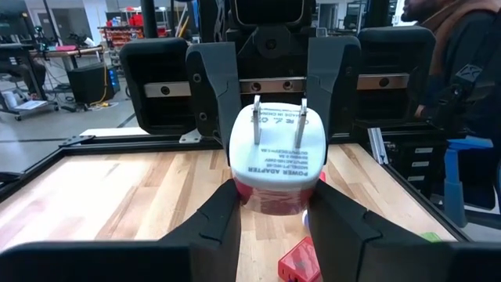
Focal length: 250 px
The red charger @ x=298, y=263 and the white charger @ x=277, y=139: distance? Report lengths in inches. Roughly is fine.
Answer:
about 10 in
